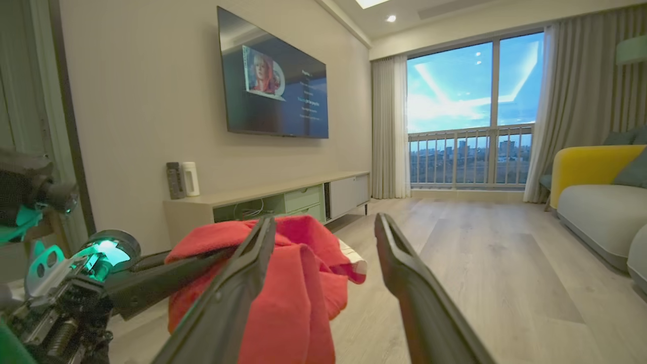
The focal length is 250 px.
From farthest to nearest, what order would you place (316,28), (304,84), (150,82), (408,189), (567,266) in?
(408,189)
(316,28)
(304,84)
(567,266)
(150,82)

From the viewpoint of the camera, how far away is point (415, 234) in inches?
85.15

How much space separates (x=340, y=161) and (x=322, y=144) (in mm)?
429

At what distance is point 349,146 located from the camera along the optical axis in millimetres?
3228

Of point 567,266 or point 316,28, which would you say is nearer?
point 567,266

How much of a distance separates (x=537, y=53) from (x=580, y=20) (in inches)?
19.80

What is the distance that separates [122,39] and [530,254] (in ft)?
8.70

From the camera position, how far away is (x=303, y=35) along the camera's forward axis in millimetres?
2422

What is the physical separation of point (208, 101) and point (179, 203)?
656 mm

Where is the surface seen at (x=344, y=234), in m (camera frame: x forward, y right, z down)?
(2.222, 0.195, 0.461)

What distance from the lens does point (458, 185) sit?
3718 mm

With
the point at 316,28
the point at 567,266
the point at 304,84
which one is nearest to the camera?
the point at 567,266

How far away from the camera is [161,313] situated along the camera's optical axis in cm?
120.7

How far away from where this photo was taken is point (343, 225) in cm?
250.3

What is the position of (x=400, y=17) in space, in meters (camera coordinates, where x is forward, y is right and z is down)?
(3.339, 1.036, -2.216)

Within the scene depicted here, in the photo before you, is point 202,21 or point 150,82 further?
point 202,21

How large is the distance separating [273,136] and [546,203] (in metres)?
3.20

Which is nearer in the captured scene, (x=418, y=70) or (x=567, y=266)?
(x=567, y=266)

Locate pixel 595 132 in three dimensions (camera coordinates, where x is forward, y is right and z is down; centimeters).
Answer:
(267.4, 302.1, -56.4)

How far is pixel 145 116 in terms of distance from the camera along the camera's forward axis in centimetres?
124.1

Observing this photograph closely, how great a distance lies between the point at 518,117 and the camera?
3.27 meters

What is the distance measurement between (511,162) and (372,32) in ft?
8.72

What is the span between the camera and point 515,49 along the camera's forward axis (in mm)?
3191
